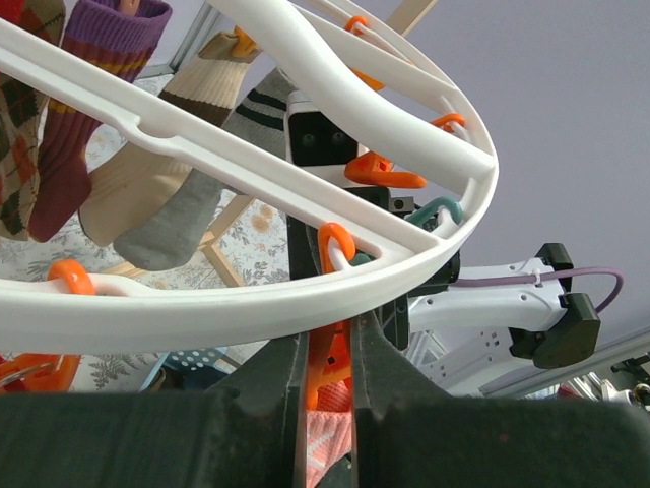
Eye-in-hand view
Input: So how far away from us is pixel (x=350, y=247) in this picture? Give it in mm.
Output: Looking through the camera, pixel (x=350, y=247) is about 128 mm away.
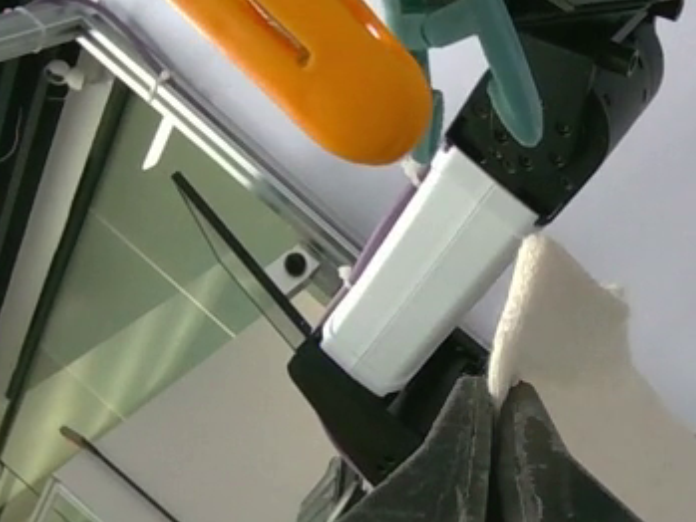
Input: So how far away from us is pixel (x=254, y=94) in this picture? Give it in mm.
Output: Looking through the camera, pixel (x=254, y=94) is about 898 mm away.
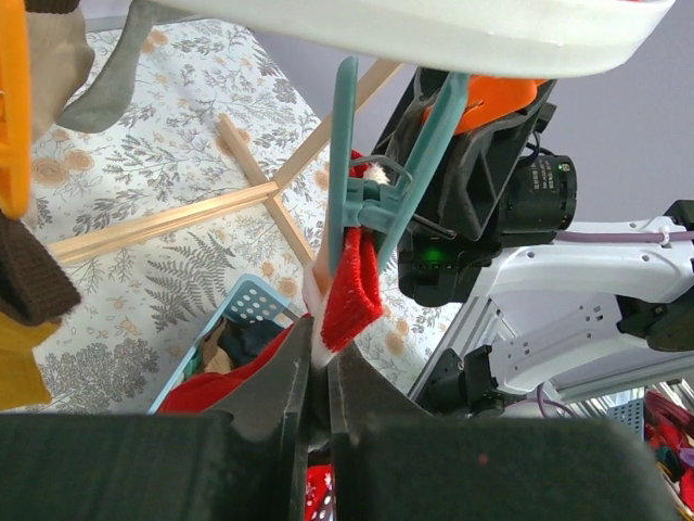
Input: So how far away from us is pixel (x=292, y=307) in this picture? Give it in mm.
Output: Looking through the camera, pixel (x=292, y=307) is about 545 mm away.
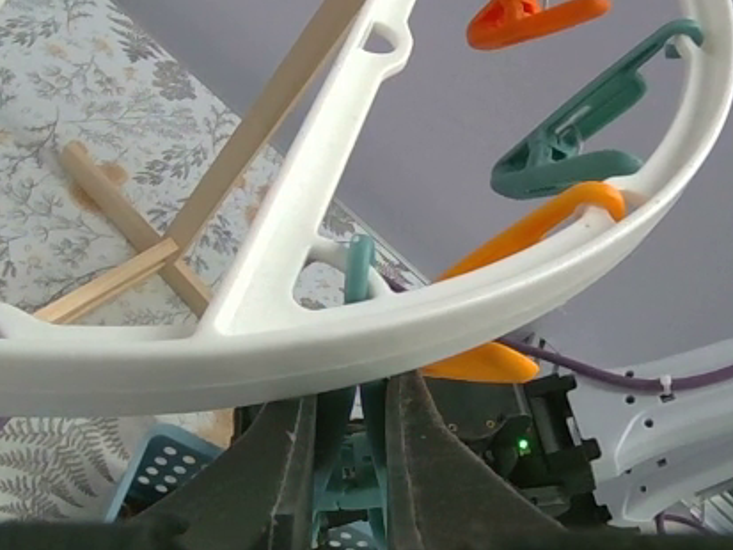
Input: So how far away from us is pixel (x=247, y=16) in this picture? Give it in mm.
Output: Looking through the camera, pixel (x=247, y=16) is about 891 mm away.
